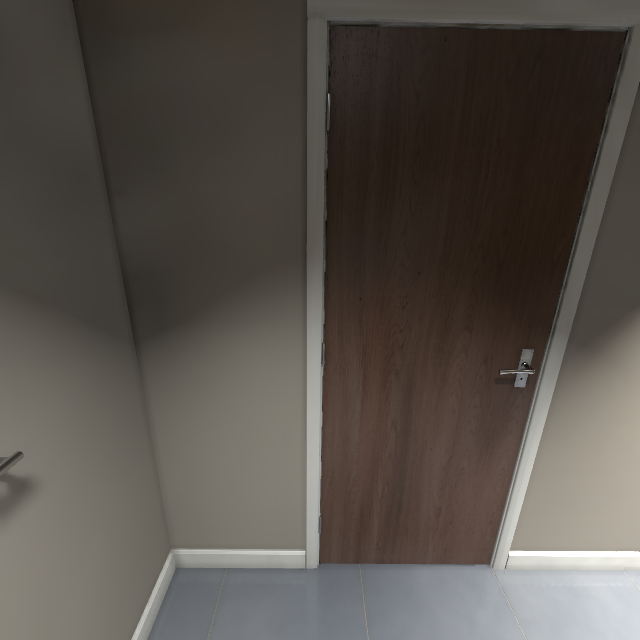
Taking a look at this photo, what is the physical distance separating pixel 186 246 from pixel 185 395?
1.780 ft

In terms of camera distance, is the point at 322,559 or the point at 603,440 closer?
the point at 603,440

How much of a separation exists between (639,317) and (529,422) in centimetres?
51.0

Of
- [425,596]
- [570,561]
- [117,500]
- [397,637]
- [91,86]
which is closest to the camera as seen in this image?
[91,86]

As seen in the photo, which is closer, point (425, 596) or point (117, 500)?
point (117, 500)

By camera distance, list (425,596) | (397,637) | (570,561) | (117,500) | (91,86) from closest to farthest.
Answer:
(91,86) → (117,500) → (397,637) → (425,596) → (570,561)

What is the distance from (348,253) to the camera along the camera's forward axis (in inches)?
40.30

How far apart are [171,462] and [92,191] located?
1003mm

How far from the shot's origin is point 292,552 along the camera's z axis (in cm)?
142.2

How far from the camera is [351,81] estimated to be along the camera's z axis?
878 mm

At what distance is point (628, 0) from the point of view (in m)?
0.812

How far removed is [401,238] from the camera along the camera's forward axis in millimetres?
1010

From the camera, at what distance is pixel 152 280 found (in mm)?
1046

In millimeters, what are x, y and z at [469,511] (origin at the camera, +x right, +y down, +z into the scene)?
(637, 816, 1367)

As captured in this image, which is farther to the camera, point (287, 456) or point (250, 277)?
point (287, 456)

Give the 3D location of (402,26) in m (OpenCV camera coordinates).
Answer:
(0.217, -0.773, 0.844)

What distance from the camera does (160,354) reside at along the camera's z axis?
3.705 ft

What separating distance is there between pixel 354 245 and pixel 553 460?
3.861ft

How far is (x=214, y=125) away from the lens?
0.908m

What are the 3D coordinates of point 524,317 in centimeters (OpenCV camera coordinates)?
(69.7, -0.9, 109.4)

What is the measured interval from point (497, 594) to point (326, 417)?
108.8cm

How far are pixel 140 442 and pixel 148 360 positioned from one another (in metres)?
0.305

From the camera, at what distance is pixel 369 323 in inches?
43.24
